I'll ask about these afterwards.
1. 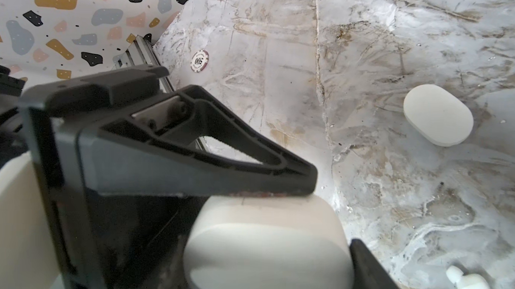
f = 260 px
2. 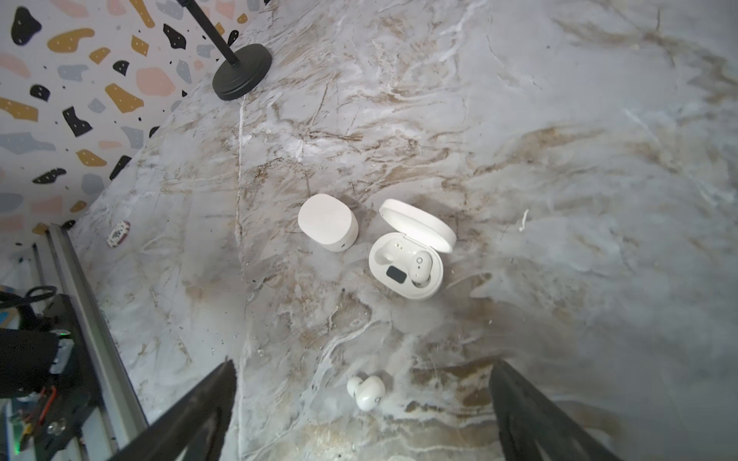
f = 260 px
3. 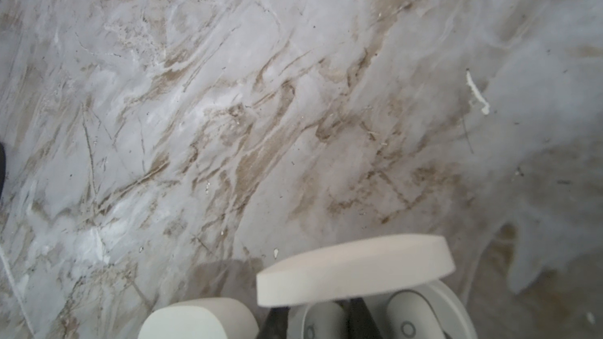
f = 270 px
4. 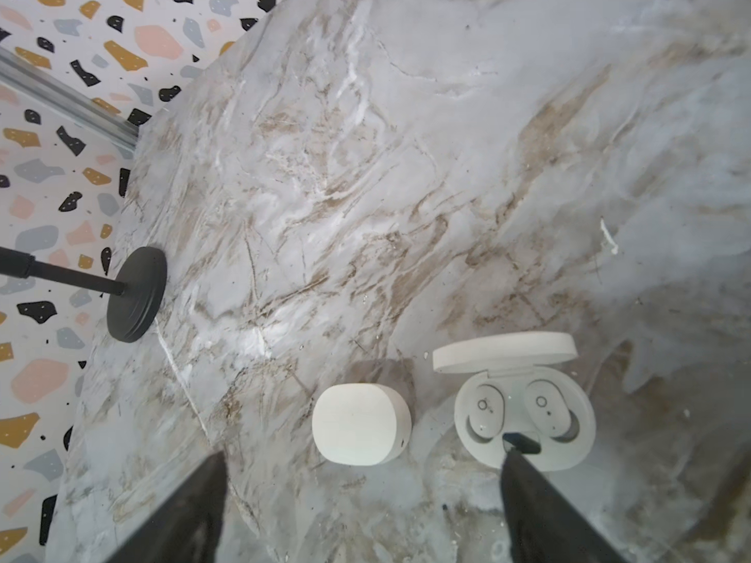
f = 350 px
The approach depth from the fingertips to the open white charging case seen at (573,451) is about 3 centimeters.
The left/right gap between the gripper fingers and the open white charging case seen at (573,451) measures 9 centimeters to the right.
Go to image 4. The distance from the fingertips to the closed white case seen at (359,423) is 10 centimeters.
